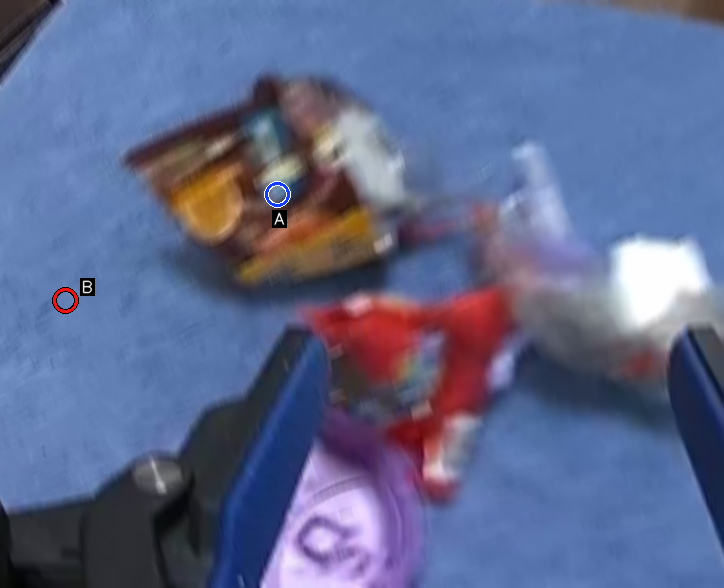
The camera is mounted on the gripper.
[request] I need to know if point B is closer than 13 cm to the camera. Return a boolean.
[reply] False
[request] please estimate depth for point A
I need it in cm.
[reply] Around 27.0 cm.
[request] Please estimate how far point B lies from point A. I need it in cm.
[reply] Around 11.1 cm.
